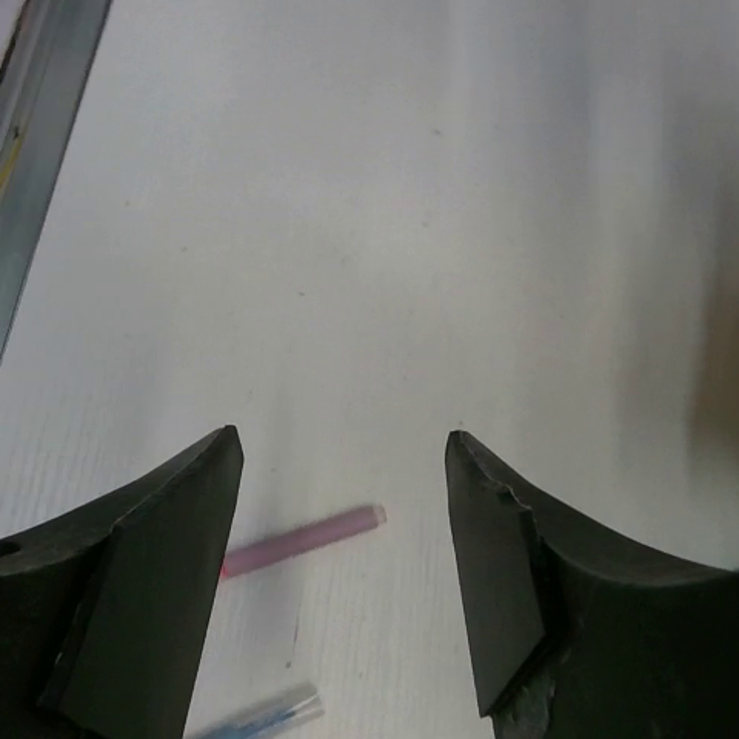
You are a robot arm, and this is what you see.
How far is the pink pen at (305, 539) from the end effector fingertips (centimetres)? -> approx 15.3 centimeters
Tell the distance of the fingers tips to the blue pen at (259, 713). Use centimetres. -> About 18.3 centimeters straight-line.
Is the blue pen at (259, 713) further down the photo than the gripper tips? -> Yes.
